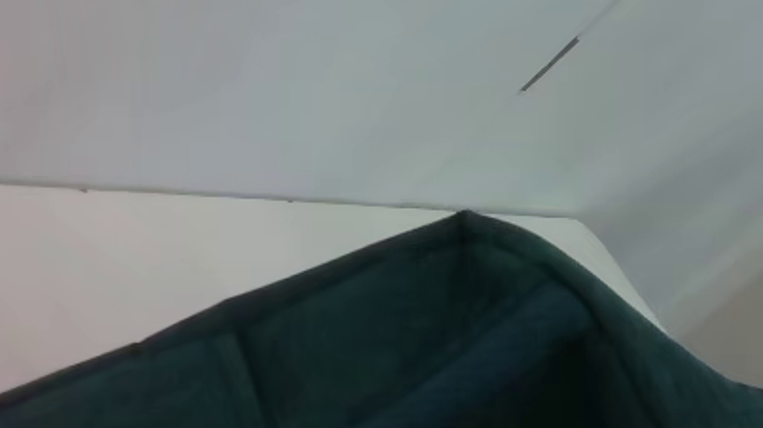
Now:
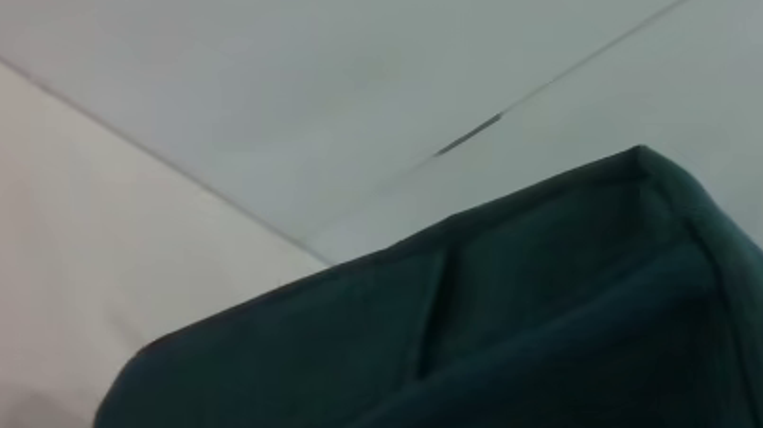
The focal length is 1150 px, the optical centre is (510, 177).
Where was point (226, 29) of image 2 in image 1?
[241, 77]
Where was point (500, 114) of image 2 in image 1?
[576, 38]
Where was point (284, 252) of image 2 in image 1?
[385, 226]
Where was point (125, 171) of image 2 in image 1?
[186, 236]
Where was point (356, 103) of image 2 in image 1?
[411, 84]
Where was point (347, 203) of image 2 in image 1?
[437, 161]
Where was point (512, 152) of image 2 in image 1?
[601, 62]
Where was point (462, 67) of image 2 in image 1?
[517, 15]
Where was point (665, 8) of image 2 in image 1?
out of view
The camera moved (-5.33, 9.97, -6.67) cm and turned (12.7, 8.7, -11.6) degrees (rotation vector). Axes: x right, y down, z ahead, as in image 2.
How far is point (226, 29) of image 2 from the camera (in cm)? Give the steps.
Same point in image 1: (241, 77)
Lens distortion: small
With the camera's turn undone = (241, 77) rotated by (-12.7, -8.7, 11.6) degrees = (50, 260)
Disparity in y = 260 - 29 = 231 px
Pixels from centre = 260 - 177 = 83 px
Depth = (focal length · move down - pixels from centre · move ahead) / disparity = (1150 · 9.97 - 83 · (-6.67)) / 231 = (11465.5 - (-553.61)) / 231 = 12019.11 / 231 = 52.0 cm
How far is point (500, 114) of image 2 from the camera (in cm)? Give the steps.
Same point in image 1: (576, 38)
Lens distortion: small
With the camera's turn undone = (576, 38) rotated by (-12.7, -8.7, 11.6) degrees = (402, 291)
Disparity in y = 291 - 114 = 177 px
Pixels from centre = 291 - 177 = 114 px
Depth = (focal length · move down - pixels from centre · move ahead) / disparity = (1150 · 9.97 - 114 · (-6.67)) / 177 = (11465.5 - (-760.38)) / 177 = 12225.88 / 177 = 69.1 cm
